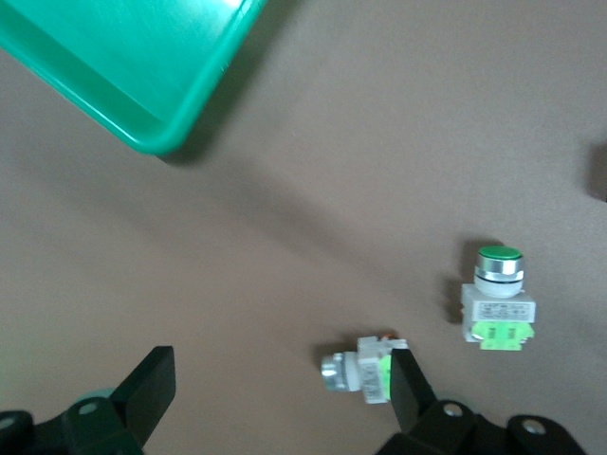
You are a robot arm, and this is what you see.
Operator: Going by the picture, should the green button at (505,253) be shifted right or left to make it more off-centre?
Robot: right
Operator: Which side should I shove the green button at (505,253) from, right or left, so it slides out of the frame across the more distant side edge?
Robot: right
